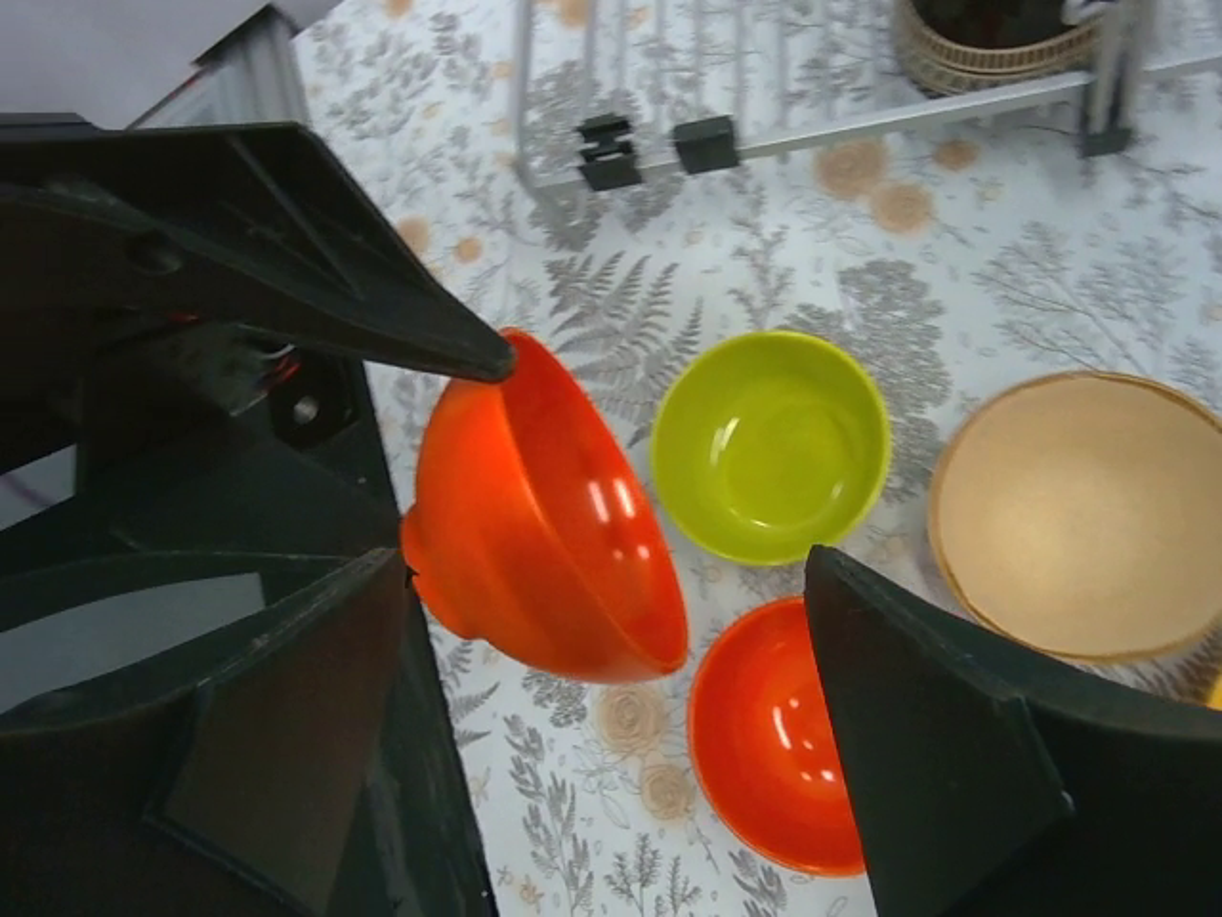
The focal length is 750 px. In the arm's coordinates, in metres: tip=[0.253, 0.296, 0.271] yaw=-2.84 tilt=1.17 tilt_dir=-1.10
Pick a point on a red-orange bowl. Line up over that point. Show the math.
Red-orange bowl: at (760, 740)
Spot straight below the gripper: (782, 624)
Gap right in the picture ≈ -0.017 m
Gap up in the picture ≈ -0.052 m
Picture right, in the arm's axes = (cos(yaw), sin(yaw)) = (cos(-2.84), sin(-2.84)) = (-0.955, -0.297)
Picture up, in the arm's axes = (-sin(yaw), cos(yaw)) = (0.297, -0.955)
Move = gap right × picture right + gap up × picture up = -0.017 × (-0.955, -0.297) + (-0.052) × (0.297, -0.955) = (0.001, 0.055) m
Target = tip + move = (0.253, 0.296) + (0.001, 0.055) = (0.254, 0.351) m
Length of the move = √(0.001² + 0.055²) = 0.055 m
Already lined up (within 0.02 m)? 0.055 ≥ 0.02, so no
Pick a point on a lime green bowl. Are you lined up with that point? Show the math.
Lime green bowl: at (770, 449)
Spot straight below the gripper: (782, 624)
Gap right in the picture ≈ -0.008 m
Gap up in the picture ≈ 0.092 m
Picture right, in the arm's axes = (cos(yaw), sin(yaw)) = (cos(-2.84), sin(-2.84)) = (-0.955, -0.297)
Picture up, in the arm's axes = (-sin(yaw), cos(yaw)) = (0.297, -0.955)
Move = gap right × picture right + gap up × picture up = -0.008 × (-0.955, -0.297) + 0.092 × (0.297, -0.955) = (0.035, -0.085) m
Target = tip + move = (0.253, 0.296) + (0.035, -0.085) = (0.288, 0.211) m
Length of the move = √(0.035² + (-0.085)²) = 0.092 m
Lined up (within 0.02 m)? 0.092 ≥ 0.02, so no
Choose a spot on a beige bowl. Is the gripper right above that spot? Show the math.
Beige bowl: at (1075, 497)
Spot straight below the gripper: (782, 624)
Gap right in the picture ≈ 0.127 m
Gap up in the picture ≈ 0.054 m
Picture right, in the arm's axes = (cos(yaw), sin(yaw)) = (cos(-2.84), sin(-2.84)) = (-0.955, -0.297)
Picture up, in the arm's axes = (-sin(yaw), cos(yaw)) = (0.297, -0.955)
Move = gap right × picture right + gap up × picture up = 0.127 × (-0.955, -0.297) + 0.054 × (0.297, -0.955) = (-0.105, -0.089) m
Target = tip + move = (0.253, 0.296) + (-0.105, -0.089) = (0.148, 0.207) m
Length of the move = √((-0.105)² + (-0.089)²) = 0.138 m
Lined up (within 0.02 m)? 0.138 ≥ 0.02, so no
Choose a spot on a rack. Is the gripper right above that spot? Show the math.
Rack: at (739, 81)
Spot straight below the gripper: (782, 624)
Gap right in the picture ≈ -0.014 m
Gap up in the picture ≈ 0.327 m
Picture right, in the arm's axes = (cos(yaw), sin(yaw)) = (cos(-2.84), sin(-2.84)) = (-0.955, -0.297)
Picture up, in the arm's axes = (-sin(yaw), cos(yaw)) = (0.297, -0.955)
Move = gap right × picture right + gap up × picture up = -0.014 × (-0.955, -0.297) + 0.327 × (0.297, -0.955) = (0.110, -0.308) m
Target = tip + move = (0.253, 0.296) + (0.110, -0.308) = (0.363, -0.012) m
Length of the move = √(0.110² + (-0.308)²) = 0.327 m
Lined up (within 0.02 m)? 0.327 ≥ 0.02, so no
